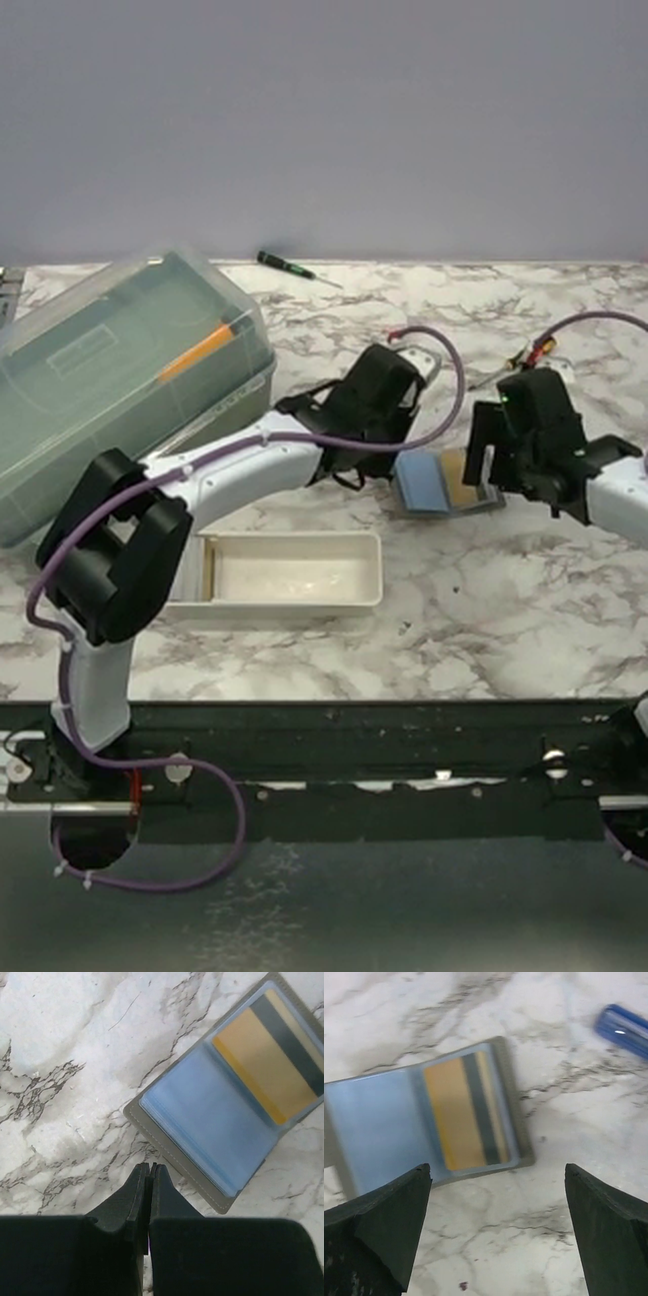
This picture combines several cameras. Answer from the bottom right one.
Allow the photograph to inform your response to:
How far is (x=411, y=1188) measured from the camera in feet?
0.402

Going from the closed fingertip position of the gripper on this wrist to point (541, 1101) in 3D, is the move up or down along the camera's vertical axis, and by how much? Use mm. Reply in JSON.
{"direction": "up", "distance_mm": 47}

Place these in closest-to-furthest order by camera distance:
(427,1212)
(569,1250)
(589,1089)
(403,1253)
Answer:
(403,1253), (589,1089), (569,1250), (427,1212)

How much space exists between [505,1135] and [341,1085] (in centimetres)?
14.3

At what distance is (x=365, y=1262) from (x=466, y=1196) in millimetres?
151

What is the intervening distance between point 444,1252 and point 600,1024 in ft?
0.757

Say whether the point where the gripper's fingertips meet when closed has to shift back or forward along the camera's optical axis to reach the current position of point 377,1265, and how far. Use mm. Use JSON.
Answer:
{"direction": "back", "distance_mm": 57}

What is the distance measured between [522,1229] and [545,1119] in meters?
0.098

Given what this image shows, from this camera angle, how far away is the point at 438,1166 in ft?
0.729

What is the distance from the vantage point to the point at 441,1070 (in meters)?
0.213

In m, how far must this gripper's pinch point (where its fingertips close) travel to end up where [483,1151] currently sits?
0.065

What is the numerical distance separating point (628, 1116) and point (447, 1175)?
15.3cm

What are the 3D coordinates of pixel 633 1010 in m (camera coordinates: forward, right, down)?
(0.188, 0.109, -0.093)

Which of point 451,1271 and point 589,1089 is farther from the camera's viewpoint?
point 451,1271

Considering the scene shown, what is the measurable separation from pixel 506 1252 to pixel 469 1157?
94 mm

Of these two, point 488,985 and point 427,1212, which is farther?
point 427,1212

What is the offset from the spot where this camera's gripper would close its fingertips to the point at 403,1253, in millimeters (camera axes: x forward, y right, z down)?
(-36, -41, 30)

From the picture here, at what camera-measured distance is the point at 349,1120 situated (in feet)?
0.749

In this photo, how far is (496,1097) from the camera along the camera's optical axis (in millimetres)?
212

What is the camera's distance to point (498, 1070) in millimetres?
211

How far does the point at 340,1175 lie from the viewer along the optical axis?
248 mm

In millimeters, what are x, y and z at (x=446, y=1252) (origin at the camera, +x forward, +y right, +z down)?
(245, -37, 109)

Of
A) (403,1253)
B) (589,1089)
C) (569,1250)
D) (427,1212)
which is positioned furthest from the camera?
(427,1212)

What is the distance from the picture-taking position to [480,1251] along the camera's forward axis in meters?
0.238

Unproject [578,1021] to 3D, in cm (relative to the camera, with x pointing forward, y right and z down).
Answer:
(19.7, 7.1, -8.6)

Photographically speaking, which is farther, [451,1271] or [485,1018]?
[451,1271]

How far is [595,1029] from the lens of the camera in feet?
0.625
